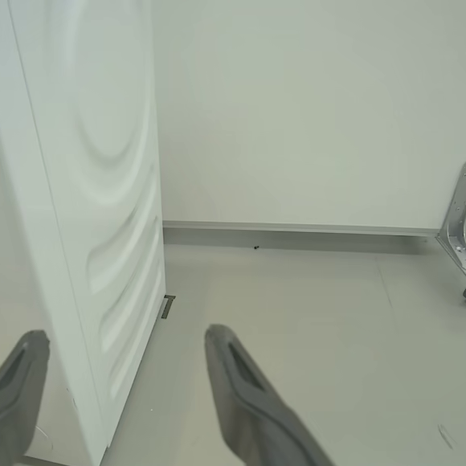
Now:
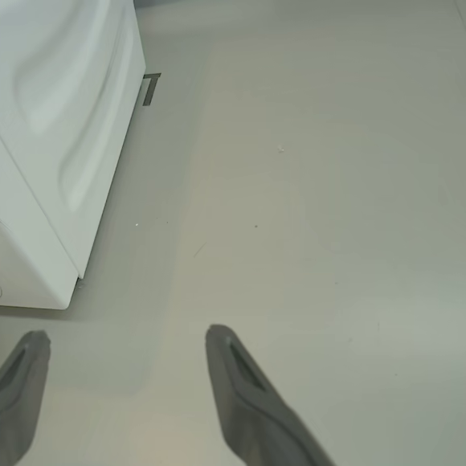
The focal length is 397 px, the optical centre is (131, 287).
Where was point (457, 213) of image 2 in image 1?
[380, 439]
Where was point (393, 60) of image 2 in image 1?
[339, 316]
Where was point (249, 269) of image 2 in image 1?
[232, 461]
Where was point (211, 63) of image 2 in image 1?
[212, 294]
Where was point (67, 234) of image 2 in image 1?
[107, 414]
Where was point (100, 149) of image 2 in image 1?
[133, 352]
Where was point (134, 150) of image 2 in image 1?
[153, 350]
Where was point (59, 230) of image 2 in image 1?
[103, 412]
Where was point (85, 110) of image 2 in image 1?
[130, 330]
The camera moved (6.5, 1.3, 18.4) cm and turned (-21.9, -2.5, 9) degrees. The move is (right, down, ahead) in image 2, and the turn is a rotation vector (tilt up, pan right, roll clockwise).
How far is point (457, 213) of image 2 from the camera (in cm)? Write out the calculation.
Match in image 1: (380, 439)
Lens distortion: too large to triangulate
Depth by eye ≈ 40.6 cm
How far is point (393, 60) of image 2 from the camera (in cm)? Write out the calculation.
Match in image 1: (339, 316)
Lens distortion: too large to triangulate
Depth by eye ≈ 54.6 cm
